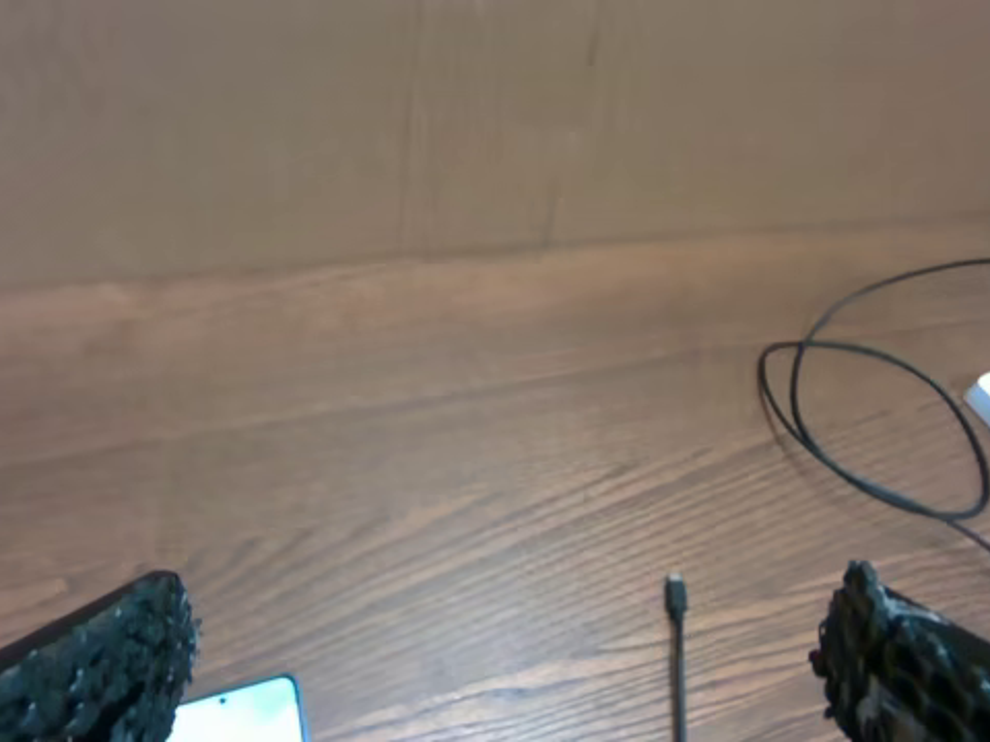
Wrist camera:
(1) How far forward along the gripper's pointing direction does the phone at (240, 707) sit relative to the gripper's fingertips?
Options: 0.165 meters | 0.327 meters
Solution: 0.165 meters
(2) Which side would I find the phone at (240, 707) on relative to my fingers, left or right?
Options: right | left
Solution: left
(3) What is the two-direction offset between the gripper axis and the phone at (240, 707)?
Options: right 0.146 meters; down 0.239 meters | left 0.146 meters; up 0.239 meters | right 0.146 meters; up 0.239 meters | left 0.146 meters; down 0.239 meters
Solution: left 0.146 meters; down 0.239 meters
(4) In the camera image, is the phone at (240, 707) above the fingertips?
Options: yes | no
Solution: no
